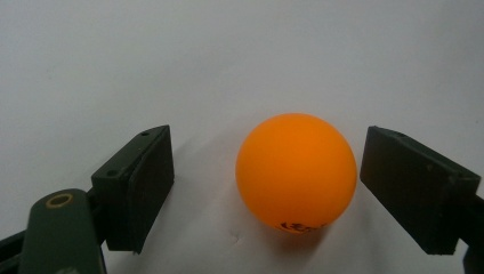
The estimated width of the ball is 4 centimetres.
The distance from the camera to the ball is 7 centimetres.
